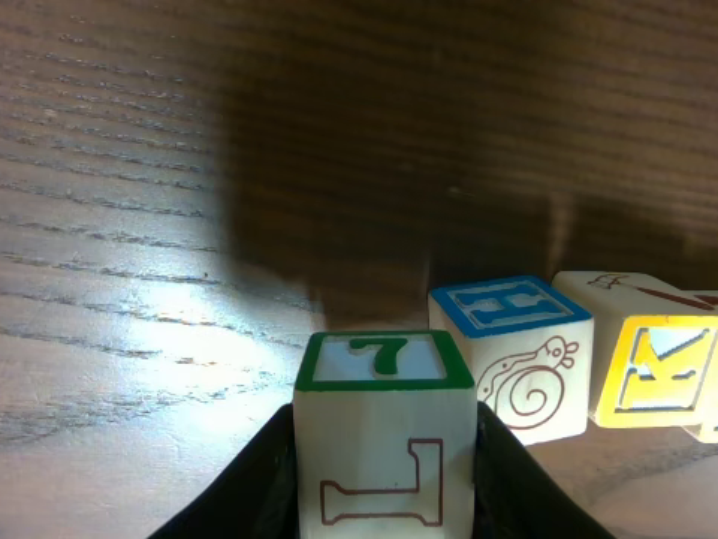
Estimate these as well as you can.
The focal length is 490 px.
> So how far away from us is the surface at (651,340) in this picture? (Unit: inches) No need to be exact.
4 in or so.
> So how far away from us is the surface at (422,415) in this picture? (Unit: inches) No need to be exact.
3 in or so.
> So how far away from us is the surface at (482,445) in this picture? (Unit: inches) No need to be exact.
3 in or so.
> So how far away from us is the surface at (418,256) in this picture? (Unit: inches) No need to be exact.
5 in or so.
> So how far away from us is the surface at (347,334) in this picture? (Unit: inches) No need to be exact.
4 in or so.
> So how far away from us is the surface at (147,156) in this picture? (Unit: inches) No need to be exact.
4 in or so.
